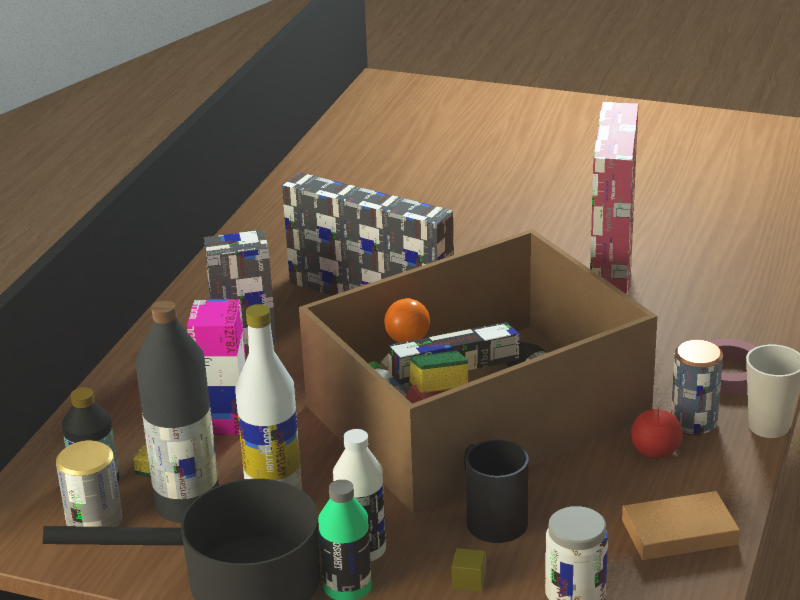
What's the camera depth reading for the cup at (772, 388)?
around 2.30m

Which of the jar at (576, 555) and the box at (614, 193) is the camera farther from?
the box

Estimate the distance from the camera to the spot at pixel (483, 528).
around 2.17m

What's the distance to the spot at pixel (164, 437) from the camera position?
around 2.17m

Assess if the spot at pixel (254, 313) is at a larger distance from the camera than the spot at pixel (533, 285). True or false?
false

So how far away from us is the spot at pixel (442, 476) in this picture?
around 2.23m

